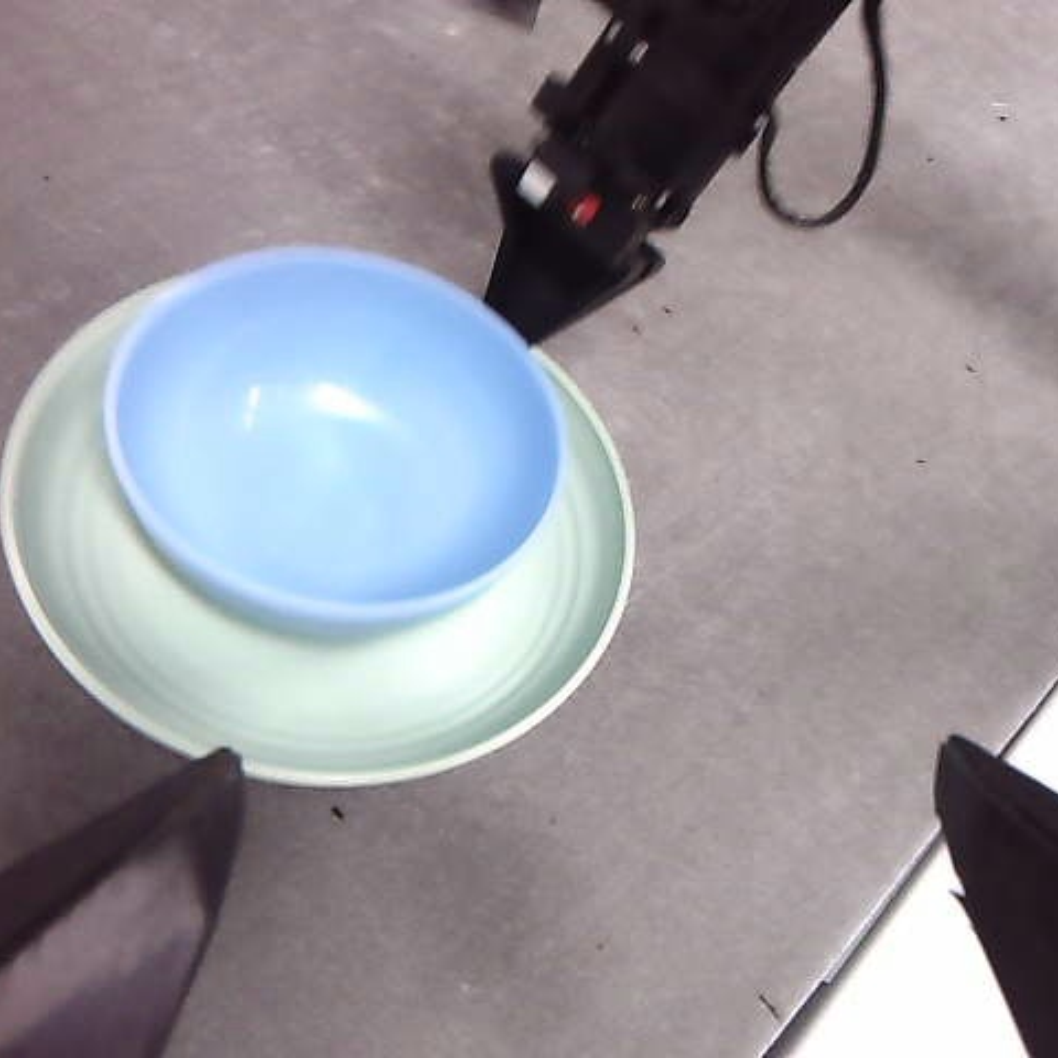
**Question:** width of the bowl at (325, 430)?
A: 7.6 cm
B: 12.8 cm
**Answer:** B

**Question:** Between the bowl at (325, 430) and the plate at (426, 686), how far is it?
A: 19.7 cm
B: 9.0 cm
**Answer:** B

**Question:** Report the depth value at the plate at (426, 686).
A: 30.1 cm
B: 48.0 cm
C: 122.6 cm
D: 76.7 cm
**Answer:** A

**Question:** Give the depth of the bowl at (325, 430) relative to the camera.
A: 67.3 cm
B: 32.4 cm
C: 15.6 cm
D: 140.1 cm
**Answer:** B

